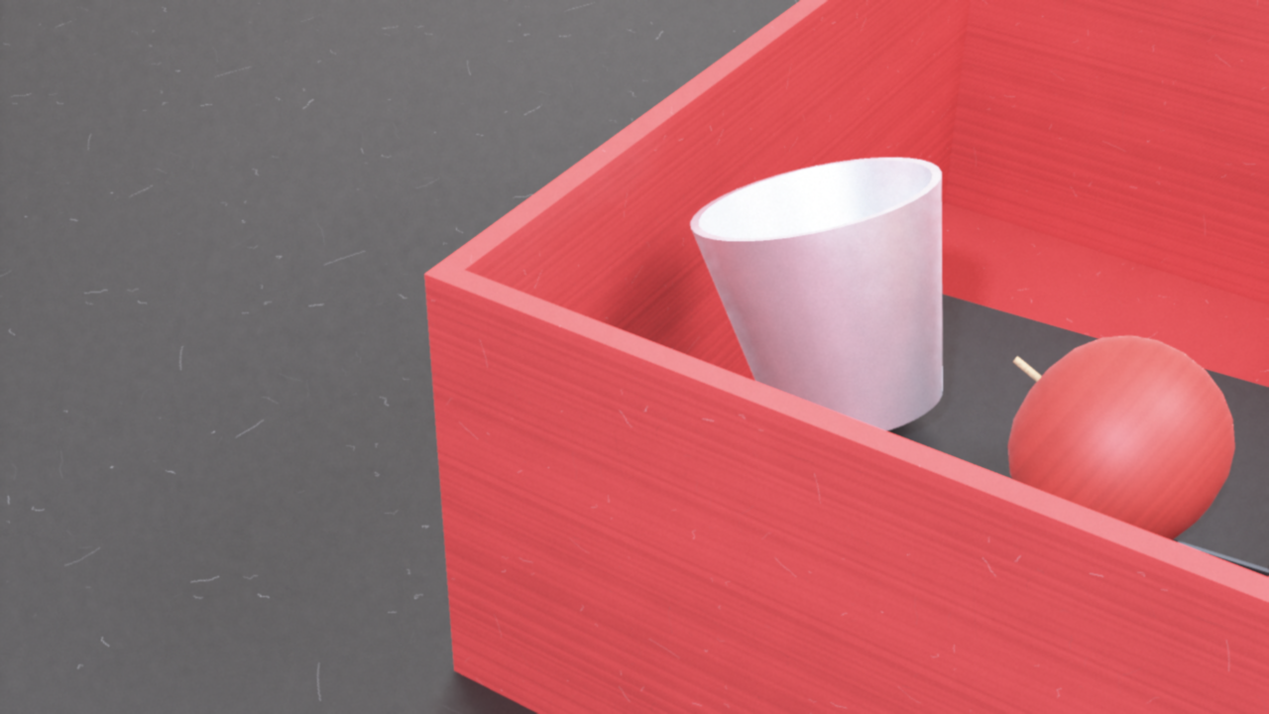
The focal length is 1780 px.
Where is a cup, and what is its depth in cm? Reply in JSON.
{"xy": [836, 284], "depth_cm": 56.8}
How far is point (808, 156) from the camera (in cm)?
73.6
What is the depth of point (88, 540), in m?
0.696
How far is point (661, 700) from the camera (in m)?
0.581
